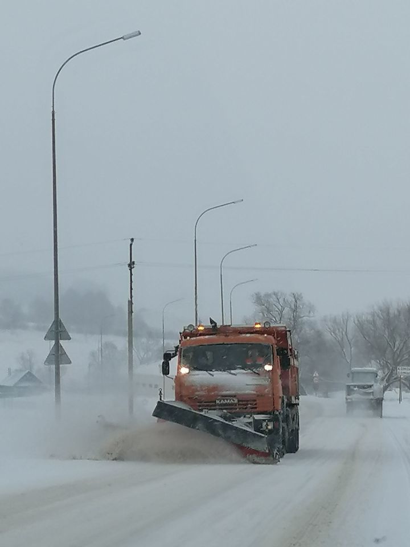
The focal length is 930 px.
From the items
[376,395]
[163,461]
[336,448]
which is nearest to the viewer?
[163,461]

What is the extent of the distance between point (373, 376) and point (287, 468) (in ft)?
103

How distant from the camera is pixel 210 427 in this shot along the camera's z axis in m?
17.0

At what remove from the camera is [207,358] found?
18.8 m

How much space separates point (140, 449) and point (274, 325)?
5.18 metres

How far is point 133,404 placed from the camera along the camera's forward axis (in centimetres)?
3503

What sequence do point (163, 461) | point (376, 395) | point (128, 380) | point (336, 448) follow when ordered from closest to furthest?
point (163, 461)
point (336, 448)
point (128, 380)
point (376, 395)

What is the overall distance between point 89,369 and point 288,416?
46.0 metres

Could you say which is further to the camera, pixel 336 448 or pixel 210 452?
pixel 336 448

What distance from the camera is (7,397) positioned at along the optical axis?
55531 millimetres

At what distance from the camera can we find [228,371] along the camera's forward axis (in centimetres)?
1831

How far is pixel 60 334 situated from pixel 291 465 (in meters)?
8.97

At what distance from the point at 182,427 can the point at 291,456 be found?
343 cm

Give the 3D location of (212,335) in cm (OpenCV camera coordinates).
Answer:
(16, 131, 1966)

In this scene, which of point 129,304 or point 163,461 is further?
point 129,304

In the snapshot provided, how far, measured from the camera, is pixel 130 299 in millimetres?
39000

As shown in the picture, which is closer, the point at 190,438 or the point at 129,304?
the point at 190,438

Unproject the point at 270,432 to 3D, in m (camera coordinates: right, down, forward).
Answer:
(1.25, 3.01, 17.61)

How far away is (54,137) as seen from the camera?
80.2 feet

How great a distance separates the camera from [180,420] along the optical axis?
1725cm

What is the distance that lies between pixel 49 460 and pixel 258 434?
12.6ft

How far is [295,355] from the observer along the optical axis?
2292 cm

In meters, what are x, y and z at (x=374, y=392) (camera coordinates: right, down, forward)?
(8.05, 5.62, 44.03)
